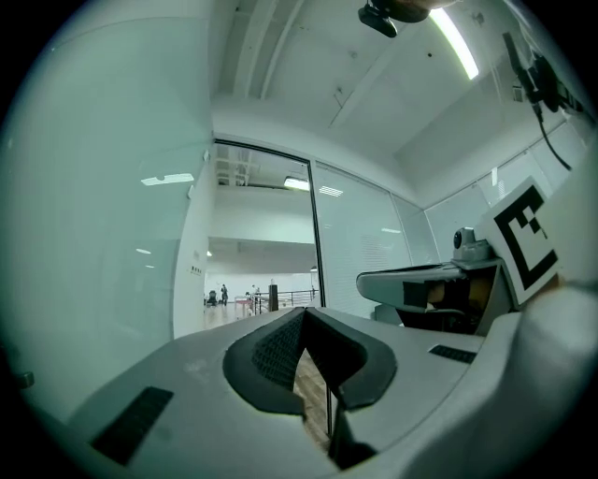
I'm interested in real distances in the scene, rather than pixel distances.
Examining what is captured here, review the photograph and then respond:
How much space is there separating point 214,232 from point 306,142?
7.125 ft

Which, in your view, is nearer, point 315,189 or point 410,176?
point 315,189

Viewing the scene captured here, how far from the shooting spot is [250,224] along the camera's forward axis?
269.9cm

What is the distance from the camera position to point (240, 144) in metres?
1.026

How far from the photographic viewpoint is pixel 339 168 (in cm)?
140.2

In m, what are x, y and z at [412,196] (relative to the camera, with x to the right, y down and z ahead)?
(1.943, -0.741, 2.056)

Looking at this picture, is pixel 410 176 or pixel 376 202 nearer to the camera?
pixel 376 202

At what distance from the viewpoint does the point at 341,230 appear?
1136 millimetres

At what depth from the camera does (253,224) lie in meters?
2.725

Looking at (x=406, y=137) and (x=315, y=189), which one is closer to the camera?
(x=315, y=189)

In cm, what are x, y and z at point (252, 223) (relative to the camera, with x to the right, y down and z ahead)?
(-98.1, -31.9, 272.3)

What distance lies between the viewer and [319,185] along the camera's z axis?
1200 mm

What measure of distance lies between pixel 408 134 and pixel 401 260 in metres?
2.587

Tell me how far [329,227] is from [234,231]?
2.084 metres

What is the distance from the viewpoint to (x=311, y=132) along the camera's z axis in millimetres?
1470

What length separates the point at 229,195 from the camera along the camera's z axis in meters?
2.662

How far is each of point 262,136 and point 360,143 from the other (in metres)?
1.591

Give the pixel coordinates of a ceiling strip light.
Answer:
[459,43]
